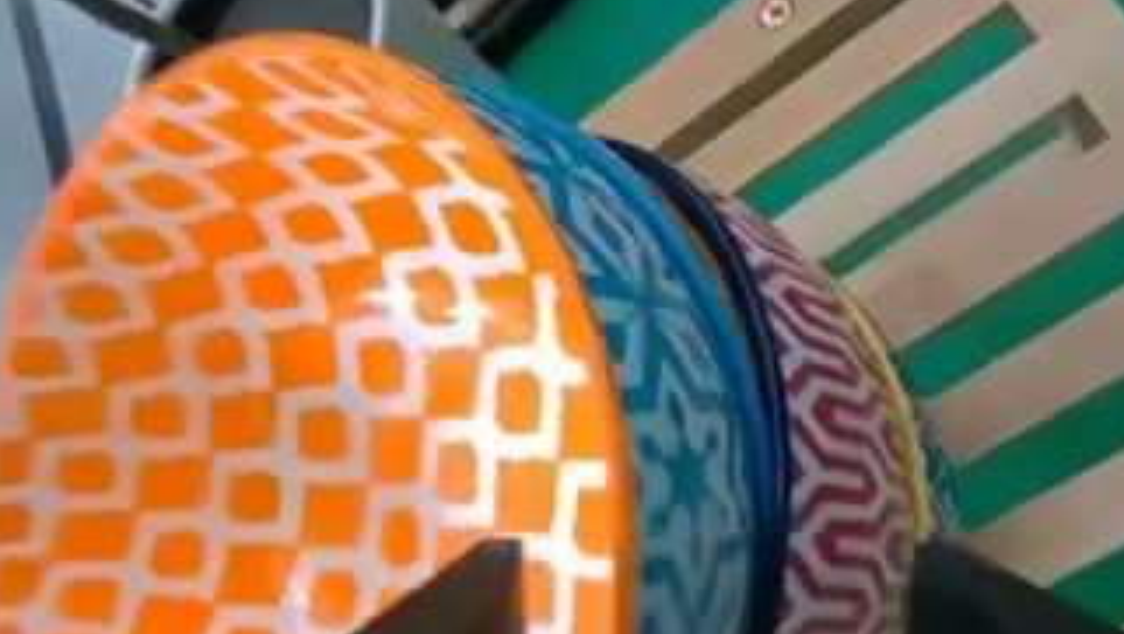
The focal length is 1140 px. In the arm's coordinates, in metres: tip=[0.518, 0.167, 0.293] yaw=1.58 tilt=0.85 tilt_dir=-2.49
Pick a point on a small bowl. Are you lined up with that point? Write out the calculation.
Small bowl: pixel (852, 502)
Where the gripper would land if lowered vertically: (888, 622)
Error right in the picture ≈ -0.003 m
Error up in the picture ≈ 0.015 m
Picture right, in the arm's axes = (cos(yaw), sin(yaw)) = (cos(1.58), sin(1.58)) = (-0.009, 1.000)
Picture up, in the arm's axes = (-sin(yaw), cos(yaw)) = (-1.000, -0.009)
Move = error right · picture right + error up · picture up = -0.003 · (-0.009, 1.000) + 0.015 · (-1.000, -0.009) = (-0.015, -0.003) m
New position = tip + move = (0.518, 0.167) + (-0.015, -0.003) = (0.503, 0.164) m
Length of the move = √((-0.015)² + (-0.003)²) = 0.015 m
Lined up (within 0.02 m)? 0.015 < 0.02, so yes
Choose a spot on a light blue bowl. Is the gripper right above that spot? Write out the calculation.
Light blue bowl: pixel (656, 292)
Where the gripper would land if lowered vertically: (888, 622)
Error right in the picture ≈ -0.009 m
Error up in the picture ≈ 0.033 m
Picture right, in the arm's axes = (cos(yaw), sin(yaw)) = (cos(1.58), sin(1.58)) = (-0.009, 1.000)
Picture up, in the arm's axes = (-sin(yaw), cos(yaw)) = (-1.000, -0.009)
Move = error right · picture right + error up · picture up = -0.009 · (-0.009, 1.000) + 0.033 · (-1.000, -0.009) = (-0.033, -0.009) m
New position = tip + move = (0.518, 0.167) + (-0.033, -0.009) = (0.485, 0.158) m
Length of the move = √((-0.033)² + (-0.009)²) = 0.034 m
Lined up (within 0.02 m)? 0.034 ≥ 0.02, so no
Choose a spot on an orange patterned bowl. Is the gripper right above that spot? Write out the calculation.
Orange patterned bowl: pixel (306, 401)
Where the gripper would land if lowered vertically: (888, 622)
Error right in the picture ≈ -0.089 m
Error up in the picture ≈ 0.039 m
Picture right, in the arm's axes = (cos(yaw), sin(yaw)) = (cos(1.58), sin(1.58)) = (-0.009, 1.000)
Picture up, in the arm's axes = (-sin(yaw), cos(yaw)) = (-1.000, -0.009)
Move = error right · picture right + error up · picture up = -0.089 · (-0.009, 1.000) + 0.039 · (-1.000, -0.009) = (-0.038, -0.089) m
New position = tip + move = (0.518, 0.167) + (-0.038, -0.089) = (0.480, 0.078) m
Length of the move = √((-0.038)² + (-0.089)²) = 0.097 m
Lined up (within 0.02 m)? 0.097 ≥ 0.02, so no
